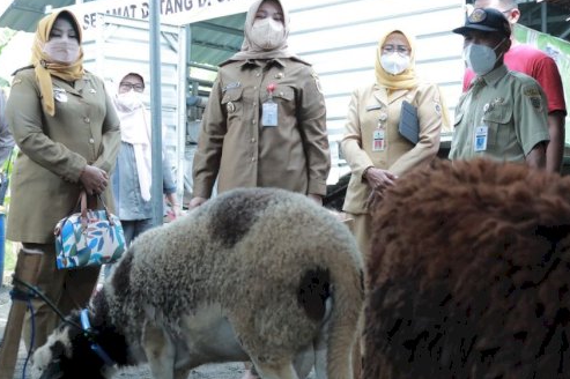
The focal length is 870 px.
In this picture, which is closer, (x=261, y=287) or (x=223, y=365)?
(x=261, y=287)

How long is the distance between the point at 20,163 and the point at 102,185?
0.62m

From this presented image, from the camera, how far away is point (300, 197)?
402 cm

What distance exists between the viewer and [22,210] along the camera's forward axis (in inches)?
220

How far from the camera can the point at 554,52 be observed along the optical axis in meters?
10.0

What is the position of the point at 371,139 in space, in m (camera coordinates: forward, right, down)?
(5.94, 0.59, -0.34)

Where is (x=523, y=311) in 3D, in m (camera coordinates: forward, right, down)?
(2.24, 0.61, 0.31)

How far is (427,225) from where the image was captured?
2684mm

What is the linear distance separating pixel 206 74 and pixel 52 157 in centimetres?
1220

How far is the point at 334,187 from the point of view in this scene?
11.3 m

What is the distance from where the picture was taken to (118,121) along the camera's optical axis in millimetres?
6086

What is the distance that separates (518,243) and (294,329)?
153 cm

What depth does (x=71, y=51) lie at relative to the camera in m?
5.67

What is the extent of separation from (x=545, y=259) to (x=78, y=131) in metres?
3.97

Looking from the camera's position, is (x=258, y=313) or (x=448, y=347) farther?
(x=258, y=313)

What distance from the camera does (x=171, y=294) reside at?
3998mm

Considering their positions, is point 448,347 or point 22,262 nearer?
point 448,347

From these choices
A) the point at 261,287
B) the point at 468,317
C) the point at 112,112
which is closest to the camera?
the point at 468,317

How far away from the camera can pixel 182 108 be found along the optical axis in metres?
12.9

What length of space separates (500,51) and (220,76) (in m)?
1.83

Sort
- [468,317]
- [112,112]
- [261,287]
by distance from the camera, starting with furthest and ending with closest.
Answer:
[112,112] → [261,287] → [468,317]

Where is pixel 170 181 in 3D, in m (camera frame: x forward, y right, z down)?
(9.23, -1.21, -0.08)

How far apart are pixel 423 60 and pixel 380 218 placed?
7.72 m
